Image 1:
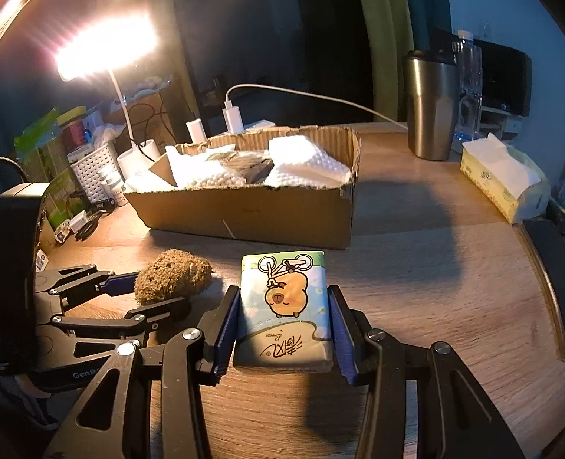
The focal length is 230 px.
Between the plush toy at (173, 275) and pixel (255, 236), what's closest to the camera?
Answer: The plush toy at (173, 275)
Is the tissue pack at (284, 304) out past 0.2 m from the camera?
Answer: Nope
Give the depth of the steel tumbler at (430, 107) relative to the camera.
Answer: 0.227 m
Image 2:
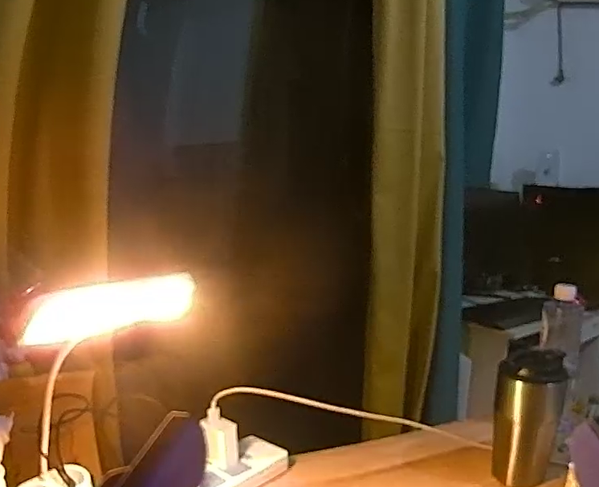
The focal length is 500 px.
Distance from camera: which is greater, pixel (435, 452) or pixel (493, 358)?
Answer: Pixel (493, 358)
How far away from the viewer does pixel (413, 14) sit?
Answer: 1.049 m
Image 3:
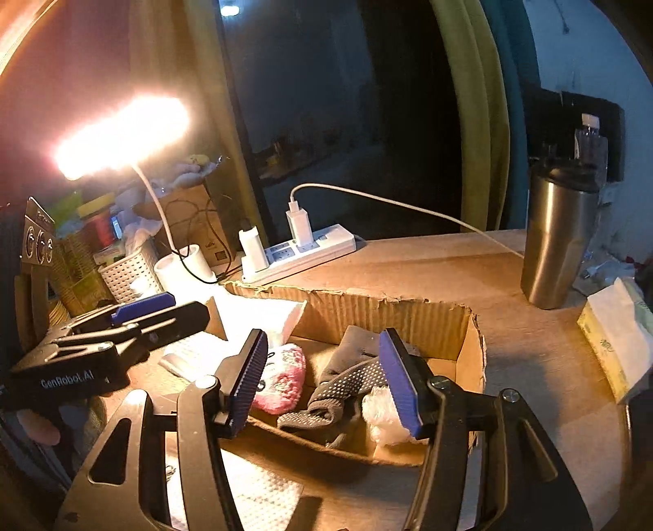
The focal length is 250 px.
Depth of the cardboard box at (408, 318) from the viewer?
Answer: 0.203 m
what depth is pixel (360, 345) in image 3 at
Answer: 0.213 m
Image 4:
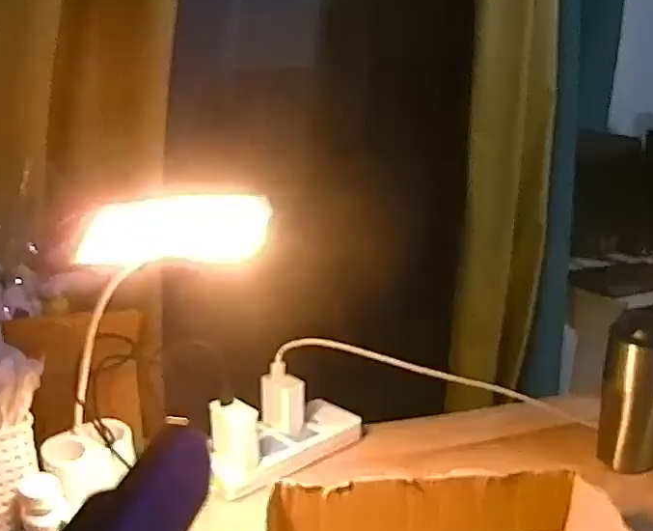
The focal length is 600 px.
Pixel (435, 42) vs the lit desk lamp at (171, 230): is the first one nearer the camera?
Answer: Nope
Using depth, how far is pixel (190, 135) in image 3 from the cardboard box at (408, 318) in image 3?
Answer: 0.504 m
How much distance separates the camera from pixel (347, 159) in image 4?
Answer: 1.135 m
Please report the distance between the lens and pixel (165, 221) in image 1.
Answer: 0.243 m
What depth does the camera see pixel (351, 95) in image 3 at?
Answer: 0.607 m
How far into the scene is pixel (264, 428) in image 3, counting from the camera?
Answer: 0.127 m
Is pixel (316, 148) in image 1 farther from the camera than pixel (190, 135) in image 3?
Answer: Nope
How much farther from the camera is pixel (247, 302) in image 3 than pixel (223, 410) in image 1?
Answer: 0.158 m
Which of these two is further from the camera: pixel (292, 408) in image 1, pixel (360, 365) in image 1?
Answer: Pixel (292, 408) in image 1
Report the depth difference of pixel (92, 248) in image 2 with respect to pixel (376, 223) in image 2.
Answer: -0.504 m
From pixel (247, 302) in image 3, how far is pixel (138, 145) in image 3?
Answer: 0.219 m
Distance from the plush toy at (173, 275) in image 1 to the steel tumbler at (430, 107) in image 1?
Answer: 0.355 m
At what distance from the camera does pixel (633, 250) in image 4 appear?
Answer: 1.786 m
